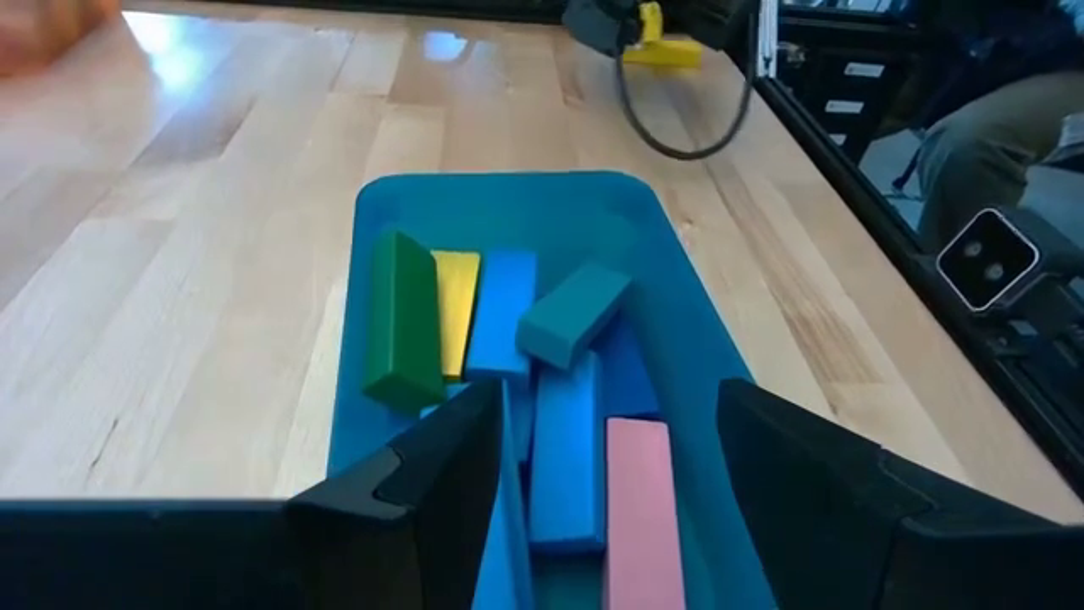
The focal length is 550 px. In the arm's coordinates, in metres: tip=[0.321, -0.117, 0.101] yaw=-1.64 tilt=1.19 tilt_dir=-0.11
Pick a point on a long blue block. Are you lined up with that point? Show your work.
Long blue block: at (566, 515)
Where the gripper would land if lowered vertically: (544, 609)
Error right in the picture ≈ 0.004 m
Error up in the picture ≈ 0.018 m
Picture right, in the arm's axes = (cos(yaw), sin(yaw)) = (cos(-1.64), sin(-1.64)) = (-0.069, -0.998)
Picture up, in the arm's axes = (-sin(yaw), cos(yaw)) = (0.998, -0.069)
Move = error right × picture right + error up × picture up = 0.004 × (-0.069, -0.998) + 0.018 × (0.998, -0.069) = (0.018, -0.005) m
New position = tip + move = (0.321, -0.117) + (0.018, -0.005) = (0.339, -0.122) m
Length of the move = √(0.018² + (-0.005)²) = 0.019 m
Lined up (within 0.02 m)? 0.019 < 0.02, so yes
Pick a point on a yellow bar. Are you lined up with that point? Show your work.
Yellow bar: at (458, 263)
Where the gripper would land if lowered vertically: (544, 609)
Error right in the picture ≈ -0.042 m
Error up in the picture ≈ 0.117 m
Picture right, in the arm's axes = (cos(yaw), sin(yaw)) = (cos(-1.64), sin(-1.64)) = (-0.069, -0.998)
Picture up, in the arm's axes = (-sin(yaw), cos(yaw)) = (0.998, -0.069)
Move = error right × picture right + error up × picture up = -0.042 × (-0.069, -0.998) + 0.117 × (0.998, -0.069) = (0.120, 0.034) m
New position = tip + move = (0.321, -0.117) + (0.120, 0.034) = (0.441, -0.083) m
Length of the move = √(0.120² + 0.034²) = 0.125 m
Lined up (within 0.02 m)? 0.125 ≥ 0.02, so no
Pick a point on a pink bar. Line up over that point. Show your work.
Pink bar: at (646, 585)
Where the gripper would land if lowered vertically: (544, 609)
Error right in the picture ≈ 0.029 m
Error up in the picture ≈ -0.001 m
Picture right, in the arm's axes = (cos(yaw), sin(yaw)) = (cos(-1.64), sin(-1.64)) = (-0.069, -0.998)
Picture up, in the arm's axes = (-sin(yaw), cos(yaw)) = (0.998, -0.069)
Move = error right × picture right + error up × picture up = 0.029 × (-0.069, -0.998) + (-0.001) × (0.998, -0.069) = (-0.003, -0.029) m
New position = tip + move = (0.321, -0.117) + (-0.003, -0.029) = (0.318, -0.146) m
Length of the move = √((-0.003)² + (-0.029)²) = 0.029 m
Lined up before the move (within 0.02 m)? 0.029 ≥ 0.02, so no
